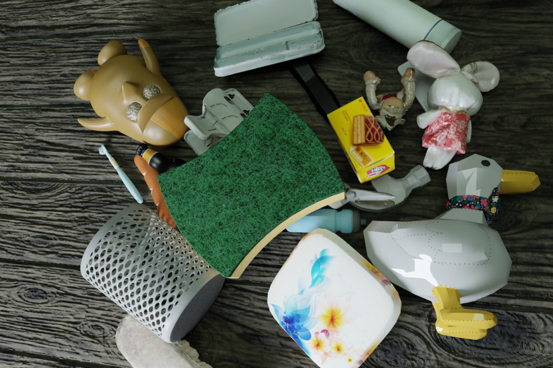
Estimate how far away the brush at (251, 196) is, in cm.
73.7
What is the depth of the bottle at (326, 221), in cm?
77.5
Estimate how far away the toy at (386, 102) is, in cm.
77.2
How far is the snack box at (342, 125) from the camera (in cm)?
73.0
